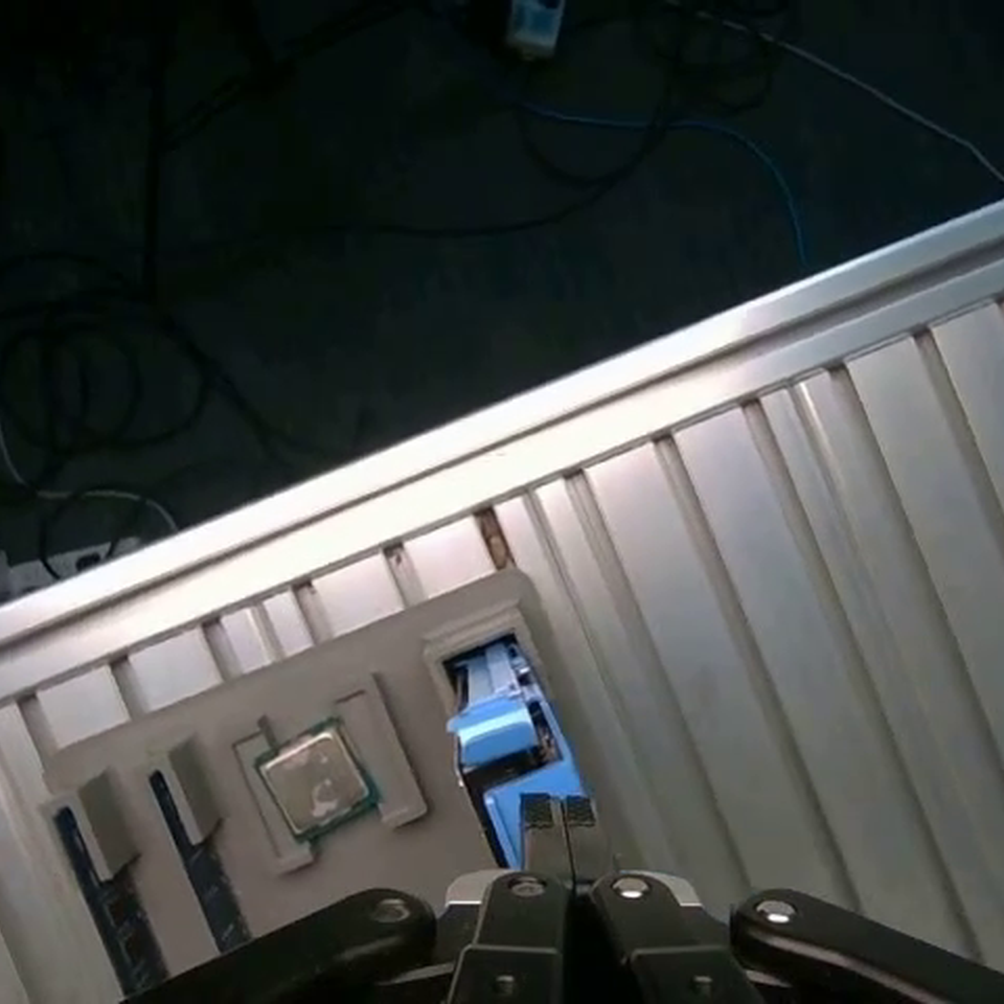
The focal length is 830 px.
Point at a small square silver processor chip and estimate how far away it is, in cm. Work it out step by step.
Pixel: (314, 779)
Opposite edges: (293, 741), (338, 821)
Size in pixels = √((338 - 293)² + (821 - 741)²) = 92 px
Physical size ≈ 3.6 cm
Depth = focal length × physical size / size in pixels = 830 × 3.6 / 92 = 32.5 cm
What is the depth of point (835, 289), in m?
0.343
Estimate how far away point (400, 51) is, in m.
1.160
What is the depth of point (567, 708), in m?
0.334
